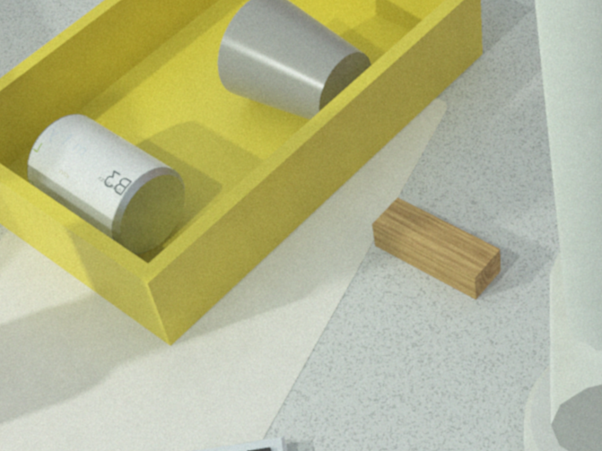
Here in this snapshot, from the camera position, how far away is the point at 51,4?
1.200 metres

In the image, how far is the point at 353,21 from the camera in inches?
43.94

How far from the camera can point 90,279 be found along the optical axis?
94.2 centimetres

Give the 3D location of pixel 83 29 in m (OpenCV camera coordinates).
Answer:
(-0.183, -0.166, 1.049)

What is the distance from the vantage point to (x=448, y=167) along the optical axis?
991 millimetres

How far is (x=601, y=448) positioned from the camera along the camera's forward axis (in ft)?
2.333

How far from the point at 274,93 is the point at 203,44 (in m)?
0.155

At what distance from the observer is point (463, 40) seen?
1.034 metres

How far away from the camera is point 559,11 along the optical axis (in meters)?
0.510

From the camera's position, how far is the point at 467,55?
105.1 centimetres

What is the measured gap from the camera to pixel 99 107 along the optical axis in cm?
108.8

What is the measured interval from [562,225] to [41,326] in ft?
1.505

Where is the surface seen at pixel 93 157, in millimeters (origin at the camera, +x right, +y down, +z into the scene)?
(-157, -52, 941)

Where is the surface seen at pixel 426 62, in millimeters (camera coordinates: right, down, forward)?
(101, -132, 1005)

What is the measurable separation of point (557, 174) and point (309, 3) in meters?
0.581

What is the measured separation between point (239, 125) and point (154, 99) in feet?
0.289
